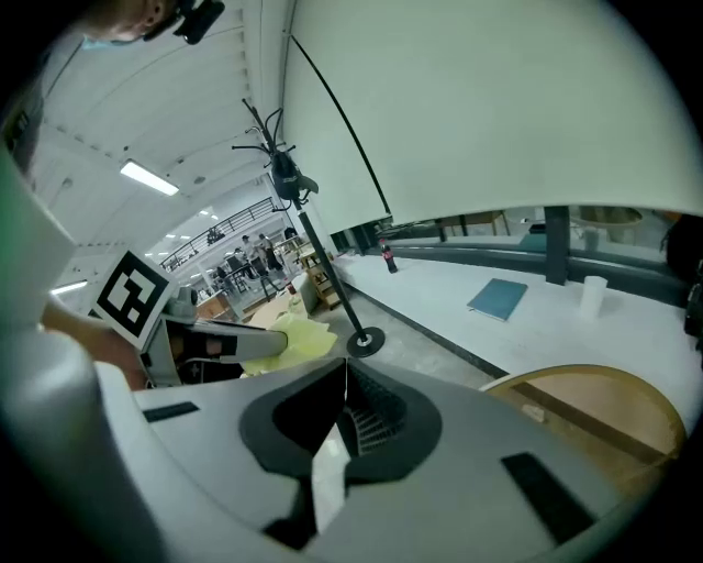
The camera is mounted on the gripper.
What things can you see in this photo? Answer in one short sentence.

I can see a black coat stand, a dark bottle with a red label, a blue notebook, a white cup, a round wooden stool or table top, a black-and-white square marker and some people in the background.

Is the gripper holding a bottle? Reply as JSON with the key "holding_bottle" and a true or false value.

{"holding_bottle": false}

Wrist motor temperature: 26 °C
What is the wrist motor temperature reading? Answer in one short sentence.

The wrist motor temperature is 26 °C.

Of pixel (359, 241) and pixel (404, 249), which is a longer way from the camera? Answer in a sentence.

Measured from the camera, the farther of pixel (359, 241) and pixel (404, 249) is pixel (359, 241).

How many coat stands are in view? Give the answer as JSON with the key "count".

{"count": 1}

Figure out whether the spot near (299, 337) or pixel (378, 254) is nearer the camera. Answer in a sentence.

Of the two, pixel (378, 254) and the spot near (299, 337), the one nearest the camera is the spot near (299, 337).

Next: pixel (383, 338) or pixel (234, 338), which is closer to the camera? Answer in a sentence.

Of pixel (383, 338) and pixel (234, 338), the camera is closer to pixel (234, 338).

